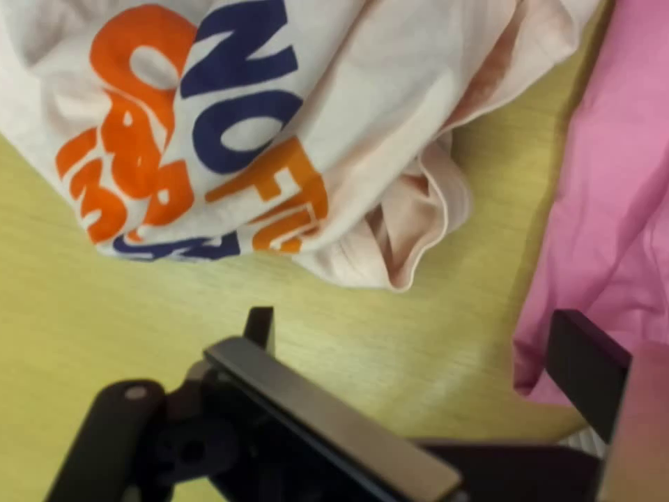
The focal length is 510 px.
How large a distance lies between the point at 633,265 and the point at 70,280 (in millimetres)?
315

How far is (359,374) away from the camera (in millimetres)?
292

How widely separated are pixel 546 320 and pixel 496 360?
0.04 m

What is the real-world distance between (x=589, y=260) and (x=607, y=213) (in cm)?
2.3

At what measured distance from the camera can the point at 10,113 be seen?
0.878ft

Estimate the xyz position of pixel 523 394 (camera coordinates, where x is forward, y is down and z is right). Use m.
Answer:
(0.234, 0.065, 0.085)

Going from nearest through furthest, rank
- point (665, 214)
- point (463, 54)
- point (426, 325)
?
point (463, 54) < point (665, 214) < point (426, 325)

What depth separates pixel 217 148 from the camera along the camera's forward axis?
180mm

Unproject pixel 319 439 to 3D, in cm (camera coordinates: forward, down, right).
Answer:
(8.4, 3.1, -0.3)

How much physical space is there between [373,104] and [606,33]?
0.10m

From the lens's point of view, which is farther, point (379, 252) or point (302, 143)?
point (379, 252)

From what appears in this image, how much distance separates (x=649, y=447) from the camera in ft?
0.28

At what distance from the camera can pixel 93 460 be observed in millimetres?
83

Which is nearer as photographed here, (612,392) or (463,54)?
(612,392)

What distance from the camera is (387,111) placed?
0.18m

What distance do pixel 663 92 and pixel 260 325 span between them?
0.598 feet

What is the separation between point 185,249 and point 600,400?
0.493ft

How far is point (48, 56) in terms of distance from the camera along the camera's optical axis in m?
0.21

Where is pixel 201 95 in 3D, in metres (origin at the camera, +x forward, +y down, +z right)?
(0.178, -0.055, -0.047)

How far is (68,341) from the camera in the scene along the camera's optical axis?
0.34m

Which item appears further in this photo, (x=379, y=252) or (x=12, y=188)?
(x=12, y=188)

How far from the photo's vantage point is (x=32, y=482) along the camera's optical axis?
1.362 ft

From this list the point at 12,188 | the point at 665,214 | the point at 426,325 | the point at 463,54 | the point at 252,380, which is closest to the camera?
the point at 252,380
